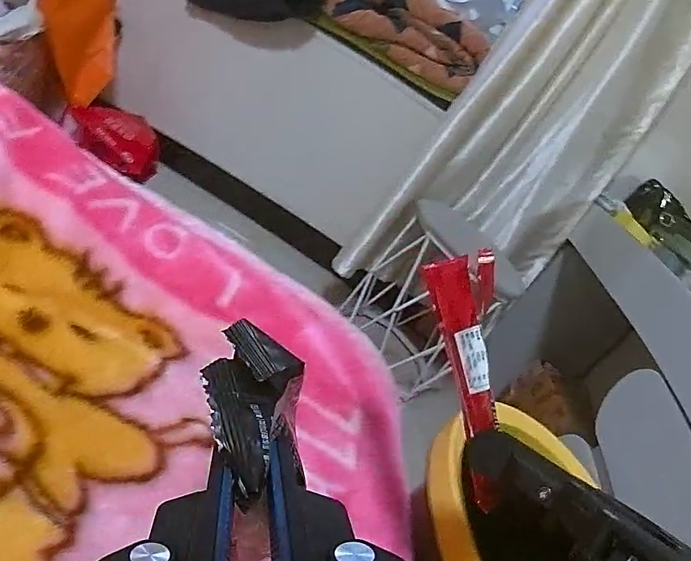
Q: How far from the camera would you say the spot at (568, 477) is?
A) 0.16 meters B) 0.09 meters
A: A
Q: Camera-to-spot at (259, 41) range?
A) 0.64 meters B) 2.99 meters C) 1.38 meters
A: C
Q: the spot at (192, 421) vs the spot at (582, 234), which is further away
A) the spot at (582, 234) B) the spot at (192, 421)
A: A
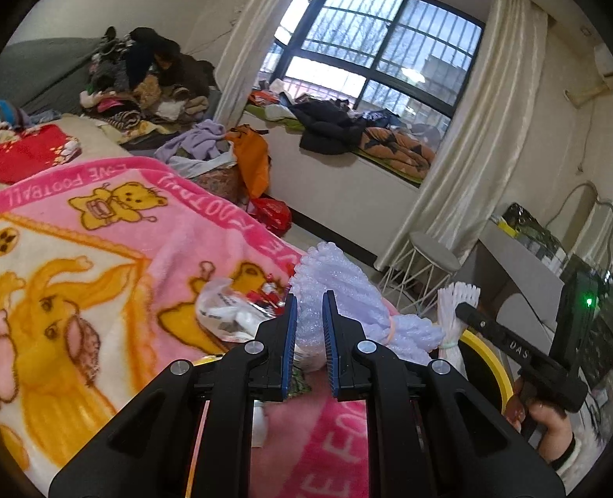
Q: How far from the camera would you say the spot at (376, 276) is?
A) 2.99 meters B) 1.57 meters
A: B
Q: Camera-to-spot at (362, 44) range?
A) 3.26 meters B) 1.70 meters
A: B
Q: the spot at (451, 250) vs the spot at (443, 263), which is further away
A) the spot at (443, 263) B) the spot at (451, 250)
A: B
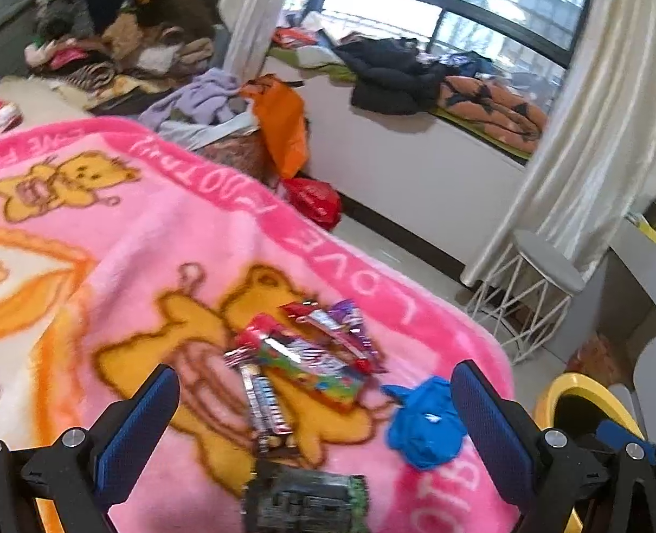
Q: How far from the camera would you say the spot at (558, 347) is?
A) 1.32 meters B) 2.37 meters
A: A
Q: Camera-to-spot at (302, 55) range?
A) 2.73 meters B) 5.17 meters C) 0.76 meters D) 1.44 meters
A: D
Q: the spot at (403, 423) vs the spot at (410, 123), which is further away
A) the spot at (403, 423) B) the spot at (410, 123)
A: B
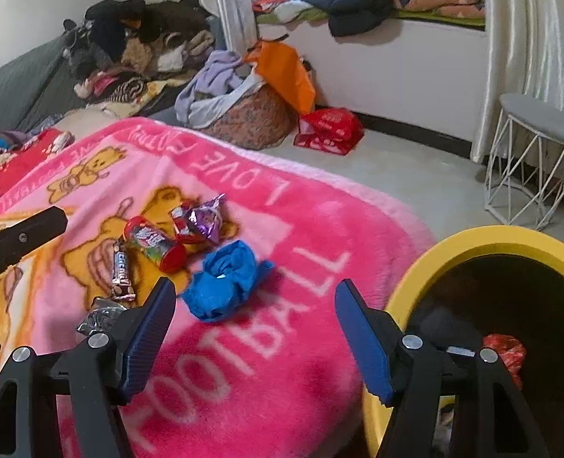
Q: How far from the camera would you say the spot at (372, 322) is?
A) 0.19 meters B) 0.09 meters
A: B
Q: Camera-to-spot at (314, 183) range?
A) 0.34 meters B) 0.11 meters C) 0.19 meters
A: A
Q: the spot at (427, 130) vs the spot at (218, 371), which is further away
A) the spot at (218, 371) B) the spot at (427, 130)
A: B
